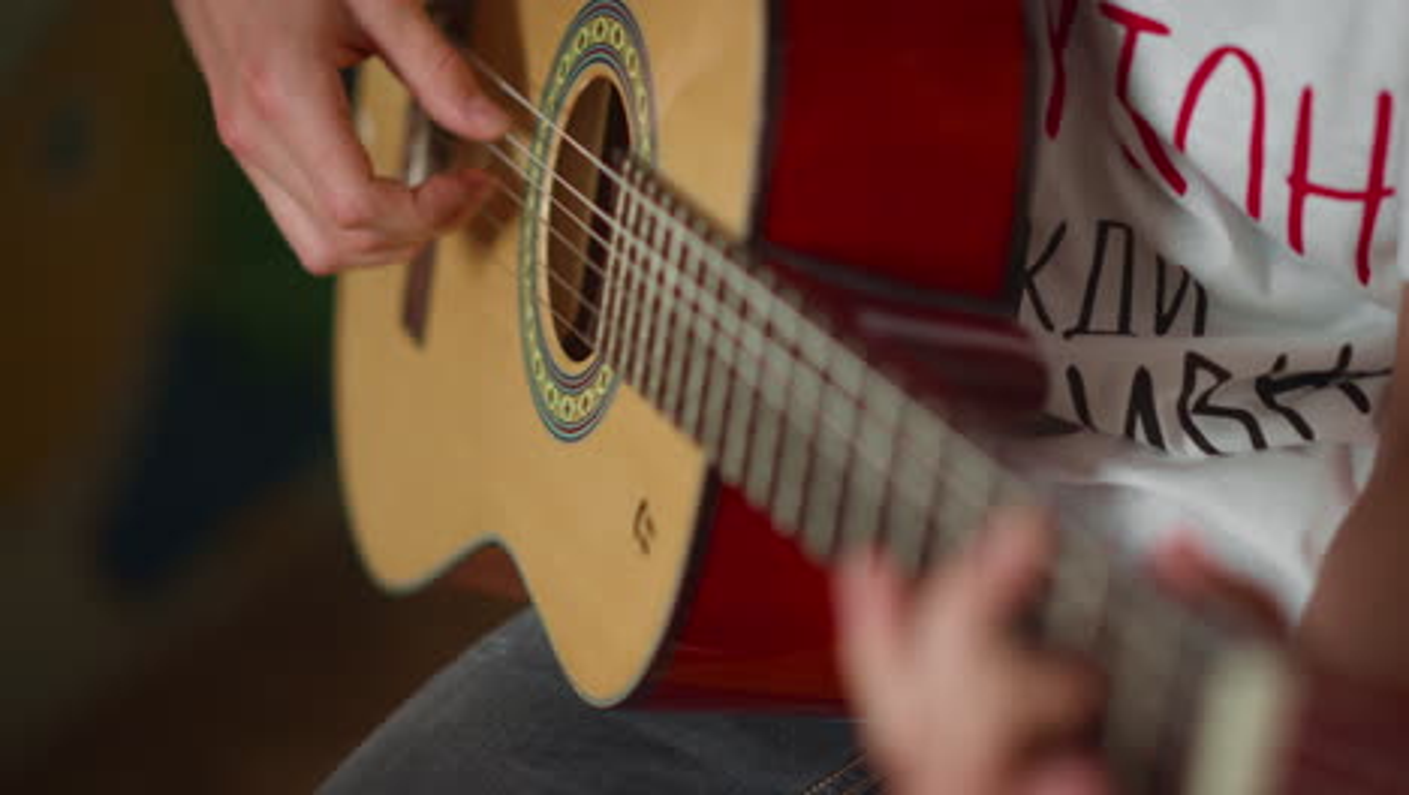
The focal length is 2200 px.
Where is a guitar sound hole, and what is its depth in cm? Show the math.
Position in the image: (582, 215)
Edge pixels: (570, 356), (597, 79)
Apparent size = √((597 − 570)² + (356 − 79)²) = 278 px
Physical size ≈ 8.3 cm
Depth = focal length × physical size / apparent size = 2200 × 8.3 / 278 = 65.7 cm
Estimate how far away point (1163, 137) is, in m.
0.592
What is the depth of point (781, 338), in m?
0.525
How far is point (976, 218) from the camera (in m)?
0.586
